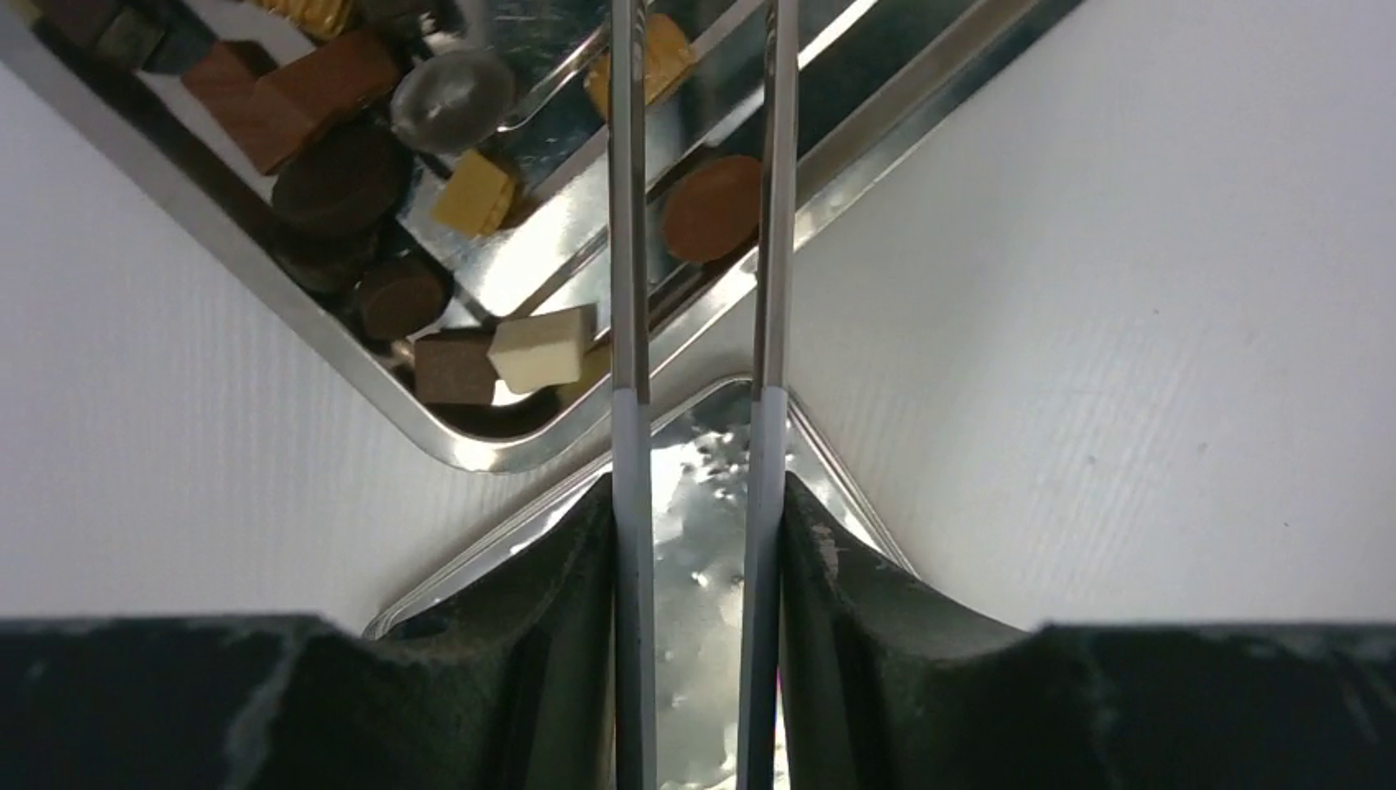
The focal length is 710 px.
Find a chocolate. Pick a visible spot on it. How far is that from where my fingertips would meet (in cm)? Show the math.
Where the fingertips would meet: pixel (699, 486), depth ≈ 14.9 cm
Chocolate: pixel (344, 175), depth ≈ 19.5 cm
Ahead = object depth - fingertip depth = 19.5 - 14.9 = 4.6 cm
Right of the fingertips ≈ -9.9 cm
Down from the fingertips ≈ -8.0 cm
Total distance = sqrt(ahead^2 + right^2 + down^2) = sqrt(4.6^2 + (-9.9)^2 + (-8.0)^2) = 13.5 cm
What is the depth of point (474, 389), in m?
0.220
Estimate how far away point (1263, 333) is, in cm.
25.4
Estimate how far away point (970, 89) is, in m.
0.214
